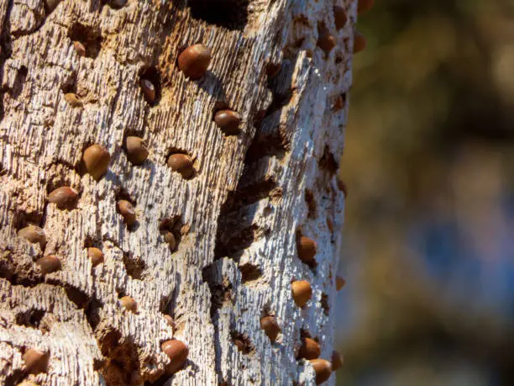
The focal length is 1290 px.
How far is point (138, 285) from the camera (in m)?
0.67
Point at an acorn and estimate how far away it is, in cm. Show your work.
Position in the image: (97, 161)
Edge pixels: (94, 145), (98, 179)
Size in pixels = √((98 - 94)² + (179 - 145)²) = 34 px
Real size ≈ 1.8 cm
Distance from the camera = focal length · real size / size in pixels = 1290 · 1.8 / 34 = 68.3 cm
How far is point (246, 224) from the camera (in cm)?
73.2
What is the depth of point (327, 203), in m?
0.82
